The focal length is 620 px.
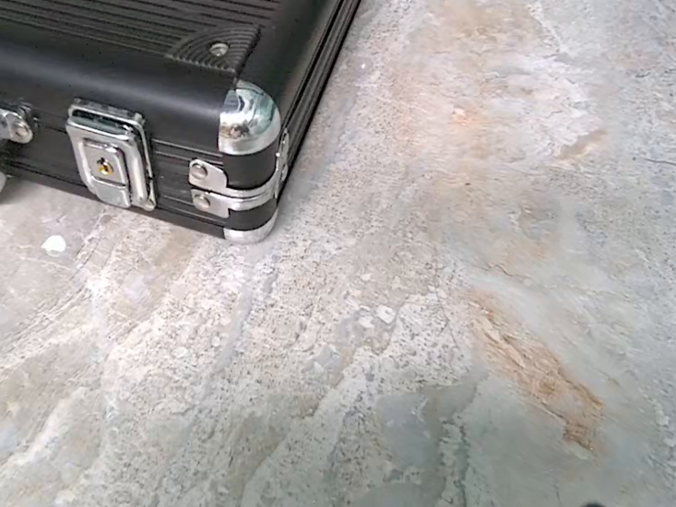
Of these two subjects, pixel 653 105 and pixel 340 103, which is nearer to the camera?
pixel 340 103

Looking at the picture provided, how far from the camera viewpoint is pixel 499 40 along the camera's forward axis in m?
0.325

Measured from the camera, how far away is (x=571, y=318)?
231 millimetres

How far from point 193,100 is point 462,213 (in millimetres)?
115

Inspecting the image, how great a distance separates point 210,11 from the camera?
21.5cm

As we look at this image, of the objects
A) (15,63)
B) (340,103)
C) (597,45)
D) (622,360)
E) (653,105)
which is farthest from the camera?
(597,45)

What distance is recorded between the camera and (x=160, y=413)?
0.188m

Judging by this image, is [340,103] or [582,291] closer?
[582,291]

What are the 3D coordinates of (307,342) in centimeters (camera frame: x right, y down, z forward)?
(-1.1, 2.7, 20.9)

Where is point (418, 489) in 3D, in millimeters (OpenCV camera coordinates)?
(21, 61, 189)

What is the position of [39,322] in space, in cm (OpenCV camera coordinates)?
(-10.0, 2.2, 19.7)

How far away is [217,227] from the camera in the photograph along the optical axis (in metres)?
0.224

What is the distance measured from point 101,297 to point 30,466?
0.055 m

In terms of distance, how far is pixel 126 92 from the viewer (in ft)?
0.610

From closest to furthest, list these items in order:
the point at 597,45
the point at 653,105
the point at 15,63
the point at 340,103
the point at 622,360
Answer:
the point at 15,63
the point at 622,360
the point at 340,103
the point at 653,105
the point at 597,45

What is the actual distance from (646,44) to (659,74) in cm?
2.4

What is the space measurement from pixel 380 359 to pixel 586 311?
2.96 inches

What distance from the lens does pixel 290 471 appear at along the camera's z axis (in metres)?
0.185

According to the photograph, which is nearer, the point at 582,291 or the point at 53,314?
the point at 53,314

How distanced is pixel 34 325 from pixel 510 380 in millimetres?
155

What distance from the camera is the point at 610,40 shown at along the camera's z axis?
0.338 meters

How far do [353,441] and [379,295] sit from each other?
0.163 feet

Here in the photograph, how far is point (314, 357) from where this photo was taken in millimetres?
207
